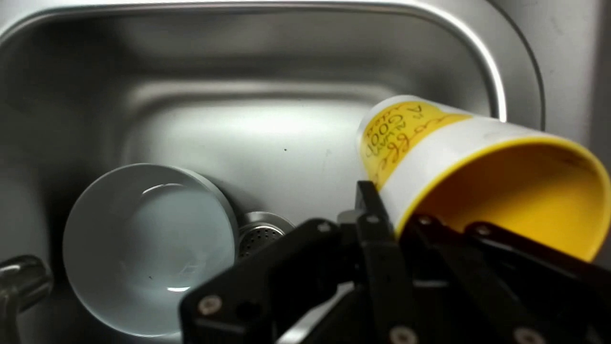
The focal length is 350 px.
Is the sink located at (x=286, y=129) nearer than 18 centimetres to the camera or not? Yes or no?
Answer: no
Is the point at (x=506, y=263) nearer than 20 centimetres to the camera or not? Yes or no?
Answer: yes
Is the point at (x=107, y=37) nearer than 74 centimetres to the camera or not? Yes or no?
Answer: yes
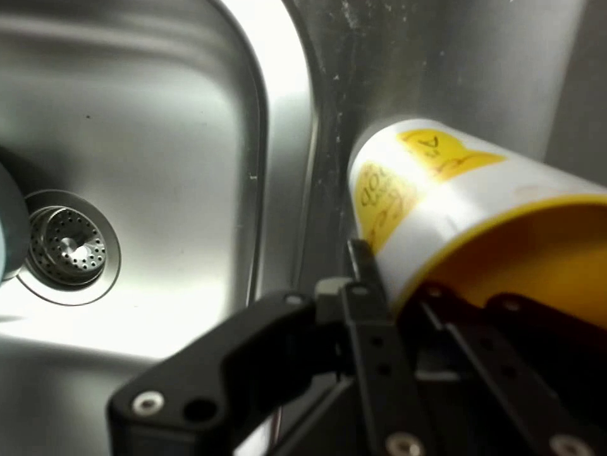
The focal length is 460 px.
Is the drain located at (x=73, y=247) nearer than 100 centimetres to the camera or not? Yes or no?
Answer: yes
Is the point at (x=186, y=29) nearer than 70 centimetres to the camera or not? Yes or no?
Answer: yes
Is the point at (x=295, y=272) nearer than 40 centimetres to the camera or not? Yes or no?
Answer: yes
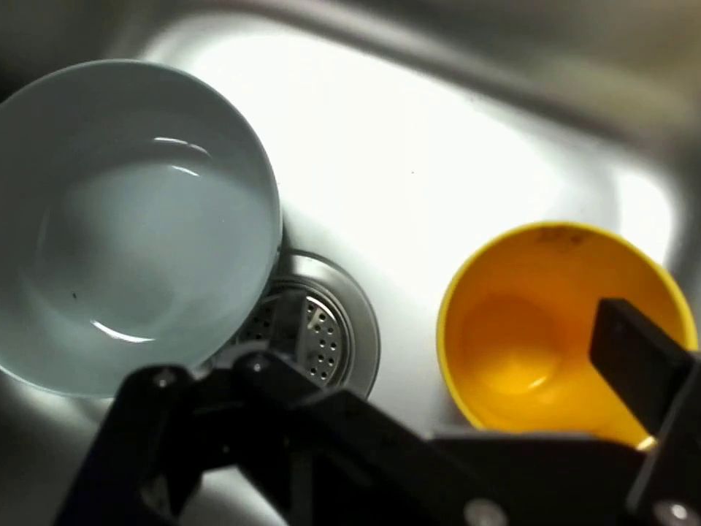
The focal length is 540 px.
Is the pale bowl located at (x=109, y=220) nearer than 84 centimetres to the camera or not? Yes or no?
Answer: yes
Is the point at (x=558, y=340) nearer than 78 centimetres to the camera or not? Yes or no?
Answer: yes
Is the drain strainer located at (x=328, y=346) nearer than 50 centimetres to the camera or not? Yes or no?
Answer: yes
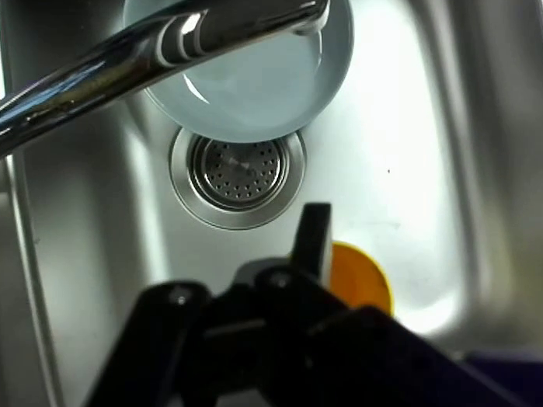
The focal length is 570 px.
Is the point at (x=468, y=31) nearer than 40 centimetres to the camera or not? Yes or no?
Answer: no
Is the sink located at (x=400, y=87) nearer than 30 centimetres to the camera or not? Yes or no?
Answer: no
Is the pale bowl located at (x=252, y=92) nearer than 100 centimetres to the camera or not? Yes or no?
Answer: yes
